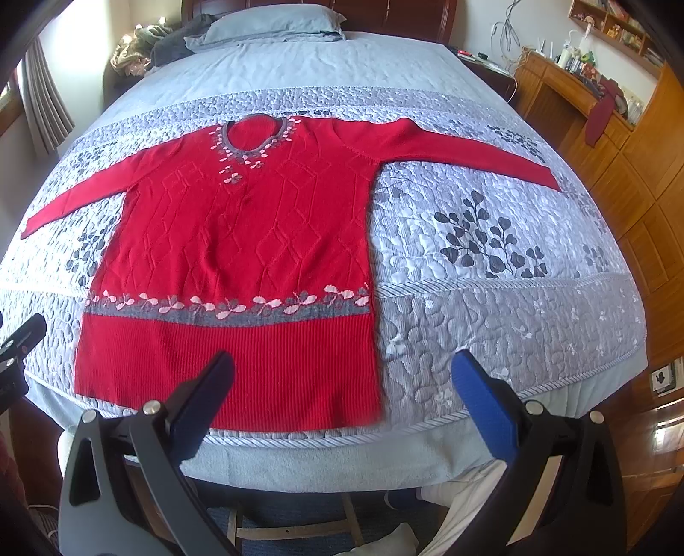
Comparing how far the surface at [224, 261] and the surface at [284, 103] are from the camera, the farther is the surface at [284, 103].
Seen from the camera, the surface at [184, 331] lies at a depth of 0.25 meters.
From the viewpoint of this photo, the surface at [290, 281] is 0.28 meters away.
From where the picture was taken, the surface at [234, 186] is about 0.37 meters away.
Between the surface at [128, 225] and the surface at [503, 198], the greater distance from the camera belongs to the surface at [503, 198].
The estimated distance from the surface at [128, 225] to the surface at [284, 103] is 0.47 meters.
